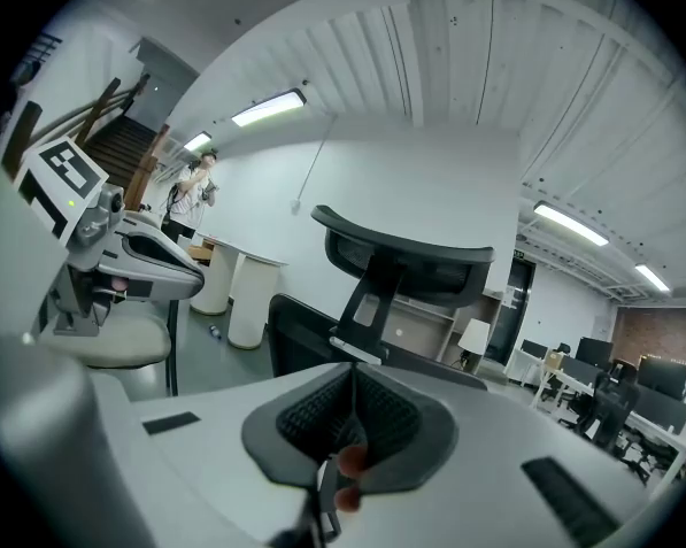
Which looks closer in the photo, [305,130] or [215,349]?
[215,349]

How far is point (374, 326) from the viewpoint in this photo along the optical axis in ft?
0.757

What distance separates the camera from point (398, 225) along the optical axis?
1.253 m

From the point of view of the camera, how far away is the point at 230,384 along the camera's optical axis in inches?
32.57

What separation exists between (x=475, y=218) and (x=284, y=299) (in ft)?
4.448

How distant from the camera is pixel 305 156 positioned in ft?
5.738

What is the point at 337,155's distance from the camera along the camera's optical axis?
157.6 centimetres

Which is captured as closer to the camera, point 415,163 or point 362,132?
point 415,163

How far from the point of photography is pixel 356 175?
1454 millimetres

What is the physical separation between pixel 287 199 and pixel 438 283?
5.950ft

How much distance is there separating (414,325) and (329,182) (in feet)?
4.769

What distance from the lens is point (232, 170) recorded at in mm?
2362

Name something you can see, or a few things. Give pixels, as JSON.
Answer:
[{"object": "chair", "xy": [407, 257]}]

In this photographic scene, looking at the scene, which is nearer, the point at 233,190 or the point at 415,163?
the point at 415,163

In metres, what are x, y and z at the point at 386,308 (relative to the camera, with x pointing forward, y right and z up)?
(0.233, 0.061, -0.048)

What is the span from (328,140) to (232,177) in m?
1.684

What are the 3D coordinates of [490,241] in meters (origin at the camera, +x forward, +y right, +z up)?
(0.982, 1.028, 0.237)

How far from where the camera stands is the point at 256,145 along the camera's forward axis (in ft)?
7.322
